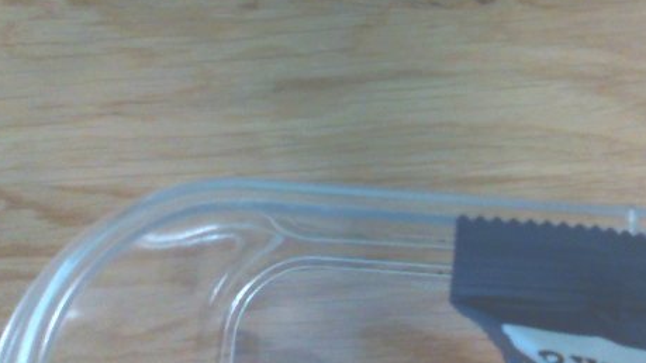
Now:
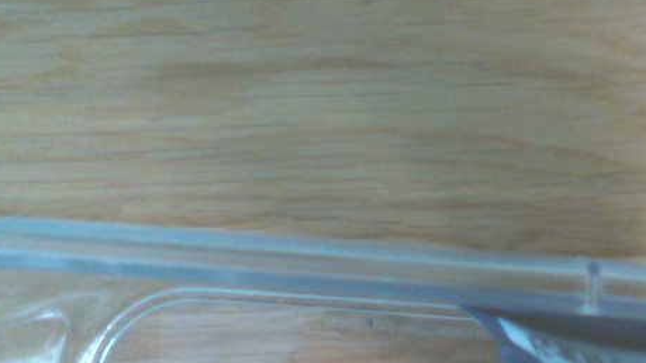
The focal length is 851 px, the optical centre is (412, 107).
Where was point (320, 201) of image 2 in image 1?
[400, 180]
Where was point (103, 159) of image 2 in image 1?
[233, 153]
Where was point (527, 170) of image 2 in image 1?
[559, 151]
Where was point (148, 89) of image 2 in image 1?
[266, 98]
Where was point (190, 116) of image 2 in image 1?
[299, 118]
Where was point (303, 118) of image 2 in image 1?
[385, 117]
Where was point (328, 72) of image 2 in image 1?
[403, 81]
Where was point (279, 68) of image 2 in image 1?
[366, 79]
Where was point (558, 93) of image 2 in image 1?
[580, 91]
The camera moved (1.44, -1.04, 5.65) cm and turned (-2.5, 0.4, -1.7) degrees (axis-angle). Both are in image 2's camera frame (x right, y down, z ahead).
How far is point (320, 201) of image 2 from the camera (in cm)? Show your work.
Same point in image 1: (400, 180)
Lens distortion: small
Corrected for the turn = (400, 180) rotated by (2.5, -0.4, 1.7) degrees = (392, 142)
Shift in x = 392 - 320 = 72 px
Pixels from centre = 392 - 412 = -20 px
Depth = (focal length * move right - pixels from centre * move ahead) / shift = (851 * 1.44 - (-20) * 5.65) / 72 = (1225.44 - (-113)) / 72 = 1338.44 / 72 = 18.6 cm
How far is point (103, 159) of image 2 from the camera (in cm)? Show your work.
Same point in image 1: (233, 153)
Lens distortion: small
Corrected for the turn = (233, 153) rotated by (2.5, -0.4, 1.7) degrees = (226, 110)
Shift in x = 226 - 103 = 123 px
Pixels from centre = 226 - 412 = -186 px
Depth = (focal length * move right - pixels from centre * move ahead) / shift = (851 * 1.44 - (-186) * 5.65) / 123 = (1225.44 - (-1050.9)) / 123 = 2276.34 / 123 = 18.5 cm
